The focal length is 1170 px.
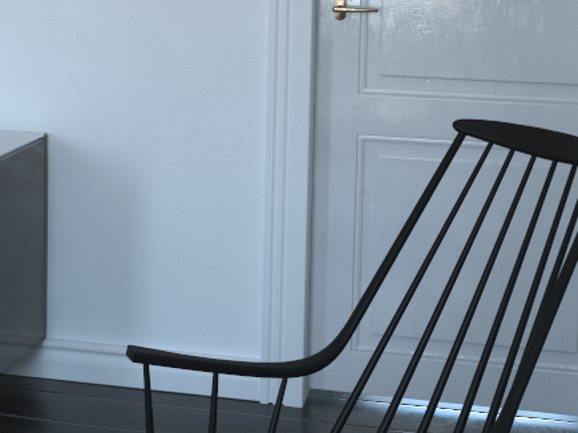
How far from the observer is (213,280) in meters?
3.43

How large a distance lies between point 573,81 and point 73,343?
162 cm

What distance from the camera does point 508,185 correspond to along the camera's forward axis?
3.27 m

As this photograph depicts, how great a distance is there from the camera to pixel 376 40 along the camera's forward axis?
324cm

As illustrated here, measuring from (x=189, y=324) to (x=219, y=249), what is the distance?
0.80 feet

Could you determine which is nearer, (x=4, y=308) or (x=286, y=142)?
(x=286, y=142)

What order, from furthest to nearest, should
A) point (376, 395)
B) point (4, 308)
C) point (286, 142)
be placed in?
1. point (4, 308)
2. point (376, 395)
3. point (286, 142)

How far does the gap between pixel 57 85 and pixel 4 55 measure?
18cm

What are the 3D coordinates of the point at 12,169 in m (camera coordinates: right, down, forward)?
(-2.29, -0.39, 9.70)

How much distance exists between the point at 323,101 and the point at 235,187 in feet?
1.15

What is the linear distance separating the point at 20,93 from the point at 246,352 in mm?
993

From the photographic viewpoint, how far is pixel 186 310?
3.46m

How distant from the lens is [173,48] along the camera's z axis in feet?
10.8

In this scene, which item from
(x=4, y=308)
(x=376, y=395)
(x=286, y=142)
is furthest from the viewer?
(x=4, y=308)

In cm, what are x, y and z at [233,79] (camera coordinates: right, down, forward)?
(-16, -38, 327)

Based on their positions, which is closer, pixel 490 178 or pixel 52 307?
pixel 490 178

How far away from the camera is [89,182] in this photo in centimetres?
342

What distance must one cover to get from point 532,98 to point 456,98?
8.0 inches

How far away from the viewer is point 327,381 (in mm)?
3497

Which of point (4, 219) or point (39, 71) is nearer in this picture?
point (39, 71)

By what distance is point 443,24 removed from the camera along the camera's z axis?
10.5 ft

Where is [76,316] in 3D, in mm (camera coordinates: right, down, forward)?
(-628, 290, 3533)

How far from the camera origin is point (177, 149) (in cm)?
335
